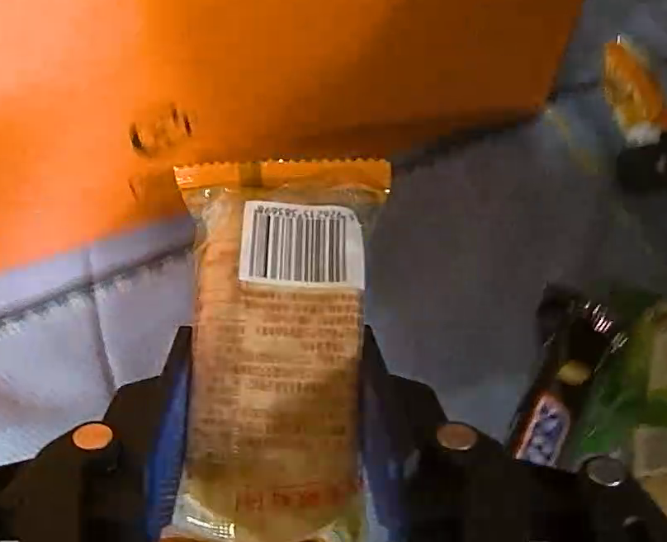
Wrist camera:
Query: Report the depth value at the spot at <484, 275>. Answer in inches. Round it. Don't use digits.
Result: seven inches
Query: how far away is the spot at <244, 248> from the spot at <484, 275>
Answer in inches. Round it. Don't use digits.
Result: four inches
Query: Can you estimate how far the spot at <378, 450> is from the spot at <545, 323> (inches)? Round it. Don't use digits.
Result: four inches
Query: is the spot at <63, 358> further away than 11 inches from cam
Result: no
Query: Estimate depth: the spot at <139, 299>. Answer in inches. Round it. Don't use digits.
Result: seven inches
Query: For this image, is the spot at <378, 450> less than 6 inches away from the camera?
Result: yes
